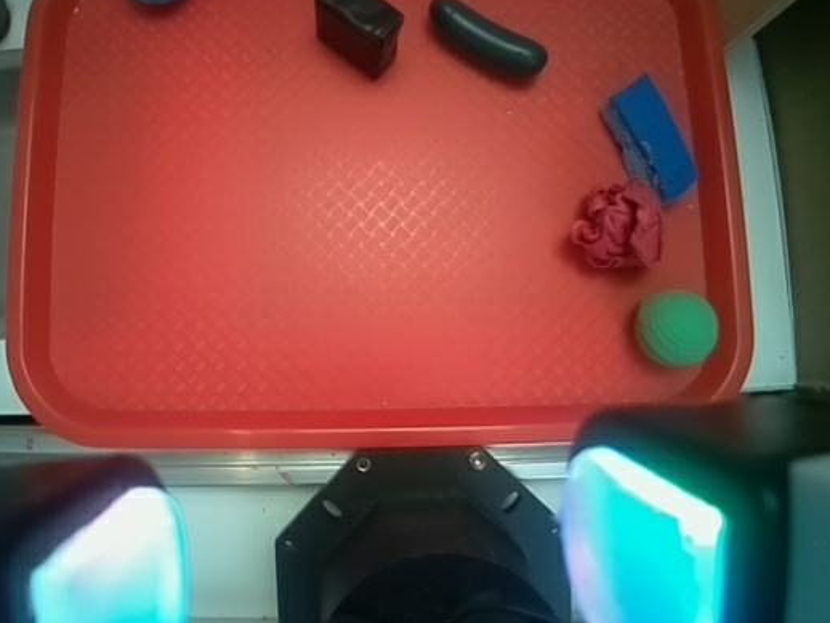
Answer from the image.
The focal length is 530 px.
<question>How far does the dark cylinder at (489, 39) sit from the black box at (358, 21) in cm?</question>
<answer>7.8</answer>
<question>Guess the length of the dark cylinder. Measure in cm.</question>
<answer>7.3</answer>
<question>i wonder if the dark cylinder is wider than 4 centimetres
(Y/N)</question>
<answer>N</answer>
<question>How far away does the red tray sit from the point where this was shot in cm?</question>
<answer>29.6</answer>
